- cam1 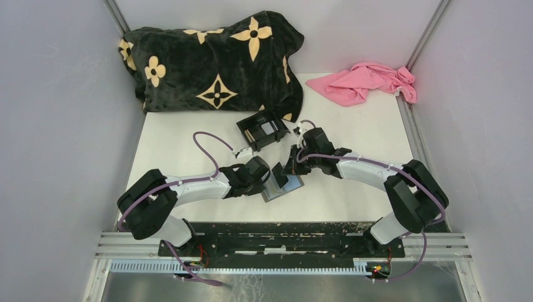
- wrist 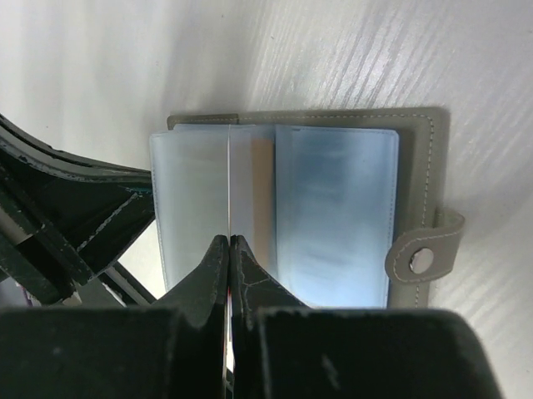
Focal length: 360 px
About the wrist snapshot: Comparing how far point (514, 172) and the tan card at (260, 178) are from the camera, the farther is the tan card at (260, 178).
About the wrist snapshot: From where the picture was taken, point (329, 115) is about 174 mm away.
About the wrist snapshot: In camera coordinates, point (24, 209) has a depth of 155 mm.
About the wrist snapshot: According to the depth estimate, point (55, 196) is 172 mm from the camera.
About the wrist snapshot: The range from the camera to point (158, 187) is 207 mm.
